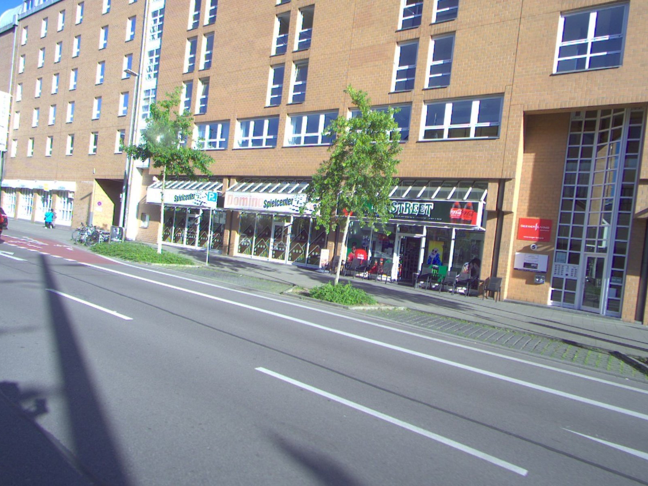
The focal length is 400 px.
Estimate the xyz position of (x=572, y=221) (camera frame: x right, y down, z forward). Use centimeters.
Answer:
(976, -80, 1543)

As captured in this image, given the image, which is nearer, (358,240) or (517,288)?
(517,288)

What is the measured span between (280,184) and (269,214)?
1.75 m

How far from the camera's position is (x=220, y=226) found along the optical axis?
25676 mm

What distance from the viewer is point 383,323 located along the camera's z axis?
998cm

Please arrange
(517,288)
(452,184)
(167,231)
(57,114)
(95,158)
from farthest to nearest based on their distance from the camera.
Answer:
1. (57,114)
2. (95,158)
3. (167,231)
4. (452,184)
5. (517,288)

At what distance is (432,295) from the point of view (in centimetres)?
1589

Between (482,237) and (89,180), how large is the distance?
30.8 meters

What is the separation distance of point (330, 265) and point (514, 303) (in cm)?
887

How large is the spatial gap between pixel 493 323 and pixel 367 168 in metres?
5.51

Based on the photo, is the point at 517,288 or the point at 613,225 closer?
the point at 613,225

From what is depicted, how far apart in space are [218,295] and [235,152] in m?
14.8

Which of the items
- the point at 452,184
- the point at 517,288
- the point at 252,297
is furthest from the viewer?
the point at 452,184

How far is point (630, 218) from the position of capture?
15.8 meters

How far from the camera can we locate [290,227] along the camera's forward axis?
22.5m

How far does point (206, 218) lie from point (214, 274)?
57.2 ft

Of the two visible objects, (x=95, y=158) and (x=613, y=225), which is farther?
(x=95, y=158)

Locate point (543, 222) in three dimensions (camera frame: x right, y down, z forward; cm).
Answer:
(881, -78, 1578)

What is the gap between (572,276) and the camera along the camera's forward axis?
50.2 feet

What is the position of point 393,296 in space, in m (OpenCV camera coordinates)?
(2.52, 1.88, 14.45)

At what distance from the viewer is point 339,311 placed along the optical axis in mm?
11203

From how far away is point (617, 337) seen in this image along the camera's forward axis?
35.1 feet

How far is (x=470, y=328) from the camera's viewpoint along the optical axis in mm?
10372
